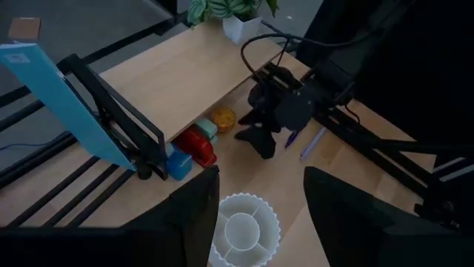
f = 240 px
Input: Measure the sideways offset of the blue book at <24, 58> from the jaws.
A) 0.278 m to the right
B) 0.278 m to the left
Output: B) 0.278 m to the left
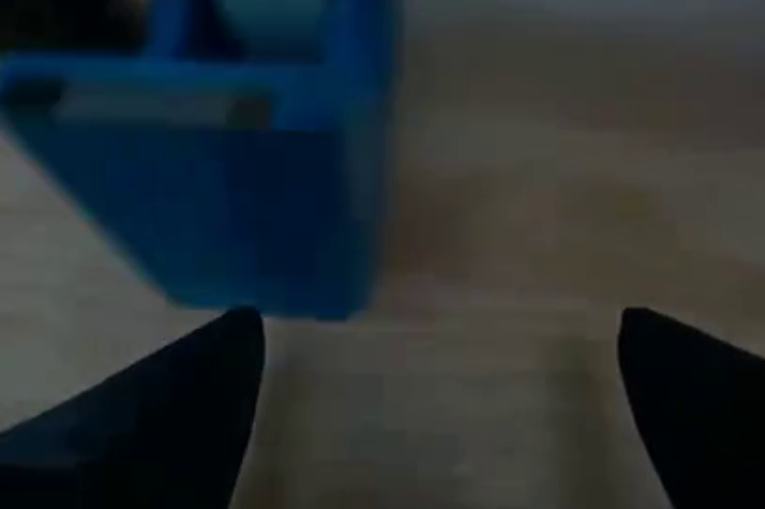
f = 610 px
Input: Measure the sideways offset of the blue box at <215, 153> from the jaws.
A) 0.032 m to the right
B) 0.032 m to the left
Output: B) 0.032 m to the left
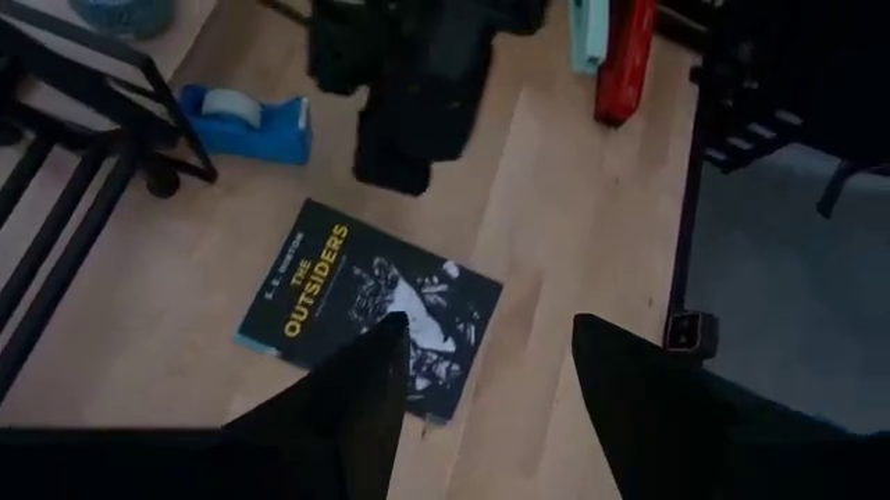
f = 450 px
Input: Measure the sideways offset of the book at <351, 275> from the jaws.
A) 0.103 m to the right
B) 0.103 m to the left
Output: B) 0.103 m to the left
